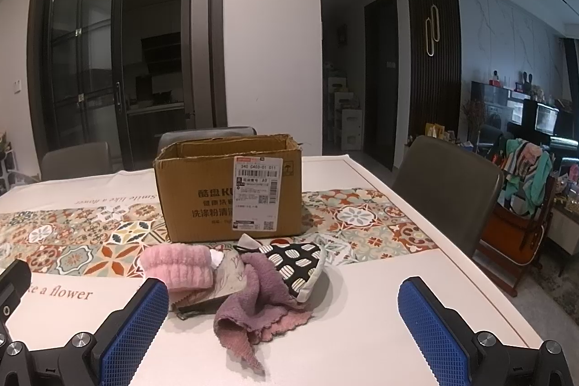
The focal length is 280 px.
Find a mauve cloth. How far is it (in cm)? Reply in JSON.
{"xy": [264, 309], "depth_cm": 31.3}
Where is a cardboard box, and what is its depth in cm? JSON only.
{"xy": [199, 174], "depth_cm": 41.4}
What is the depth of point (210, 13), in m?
1.375
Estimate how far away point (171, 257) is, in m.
0.293
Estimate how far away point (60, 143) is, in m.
1.643
